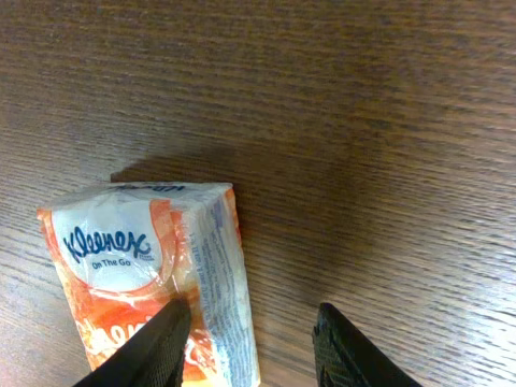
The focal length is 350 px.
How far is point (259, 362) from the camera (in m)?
0.119
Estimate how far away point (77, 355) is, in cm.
16.3
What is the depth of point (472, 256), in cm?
8.2
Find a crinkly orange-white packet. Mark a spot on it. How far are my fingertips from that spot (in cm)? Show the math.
Where the fingertips would meet: at (247, 320), depth: about 9.5 cm
Crinkly orange-white packet: at (145, 242), depth: about 8.3 cm
Ahead = object depth - fingertip depth = 8.3 - 9.5 = -1.2 cm
Right of the fingertips: about -2.4 cm
Down from the fingertips: about -2.3 cm
Straight-line distance = sqrt(ahead^2 + right^2 + down^2) = sqrt((-1.2)^2 + (-2.4)^2 + (-2.3)^2) = 3.5 cm
